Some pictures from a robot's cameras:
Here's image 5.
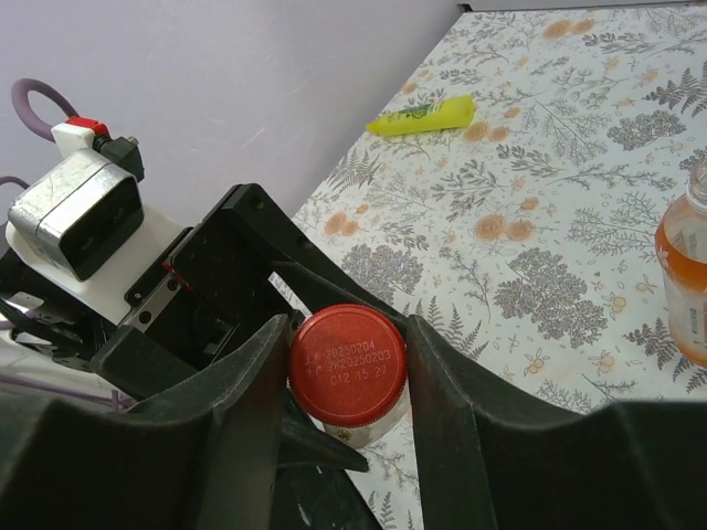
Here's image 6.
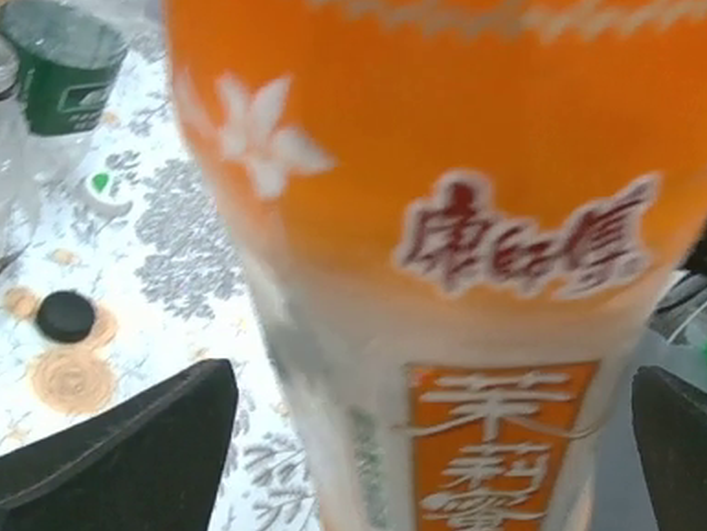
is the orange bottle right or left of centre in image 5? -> right
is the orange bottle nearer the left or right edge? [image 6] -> right
